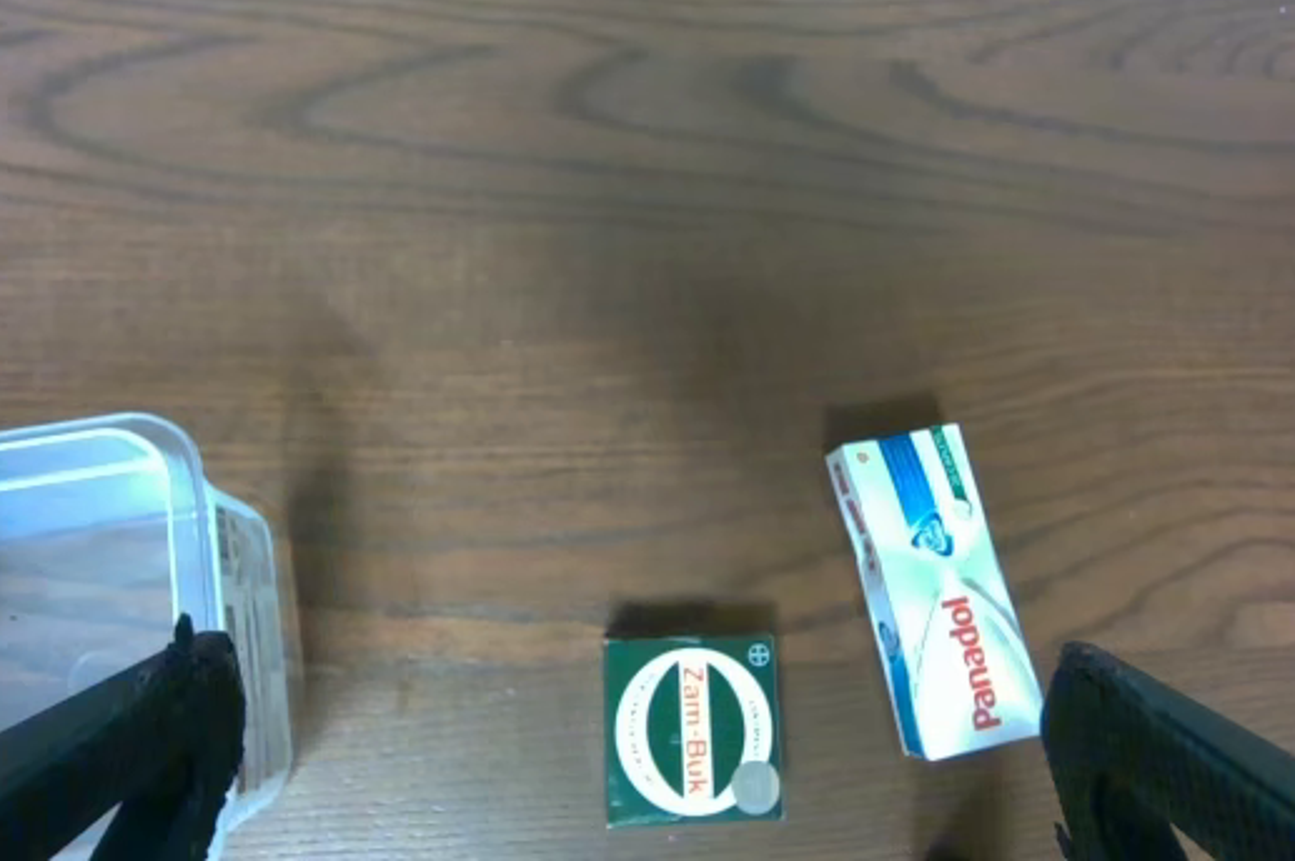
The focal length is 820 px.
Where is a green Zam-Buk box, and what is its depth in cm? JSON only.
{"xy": [690, 687], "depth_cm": 29.0}
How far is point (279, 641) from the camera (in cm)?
29.4
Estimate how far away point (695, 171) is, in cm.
37.8
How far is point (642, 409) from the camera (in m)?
0.344
